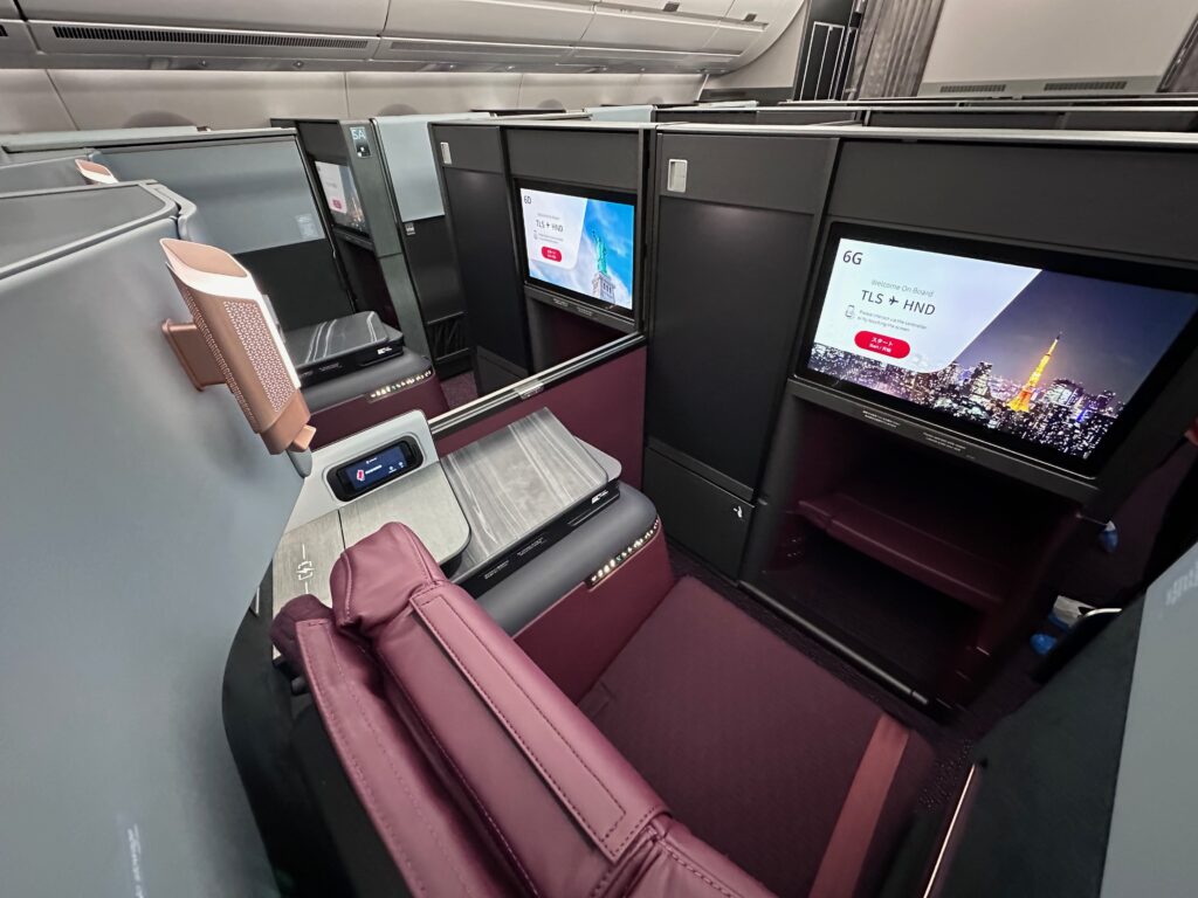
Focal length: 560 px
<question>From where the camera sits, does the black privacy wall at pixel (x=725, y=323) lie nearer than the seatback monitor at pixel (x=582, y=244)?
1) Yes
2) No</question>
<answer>1)</answer>
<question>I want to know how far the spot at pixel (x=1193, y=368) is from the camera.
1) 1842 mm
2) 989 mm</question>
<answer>2)</answer>
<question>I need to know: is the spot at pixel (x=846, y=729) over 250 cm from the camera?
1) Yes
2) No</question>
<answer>2)</answer>
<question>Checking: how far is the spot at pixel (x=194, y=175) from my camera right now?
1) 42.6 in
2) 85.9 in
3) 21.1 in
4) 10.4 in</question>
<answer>2)</answer>
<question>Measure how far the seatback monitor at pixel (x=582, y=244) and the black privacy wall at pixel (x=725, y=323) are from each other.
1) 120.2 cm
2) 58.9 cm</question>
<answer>2)</answer>
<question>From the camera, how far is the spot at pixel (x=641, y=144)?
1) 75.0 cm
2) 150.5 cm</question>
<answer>2)</answer>
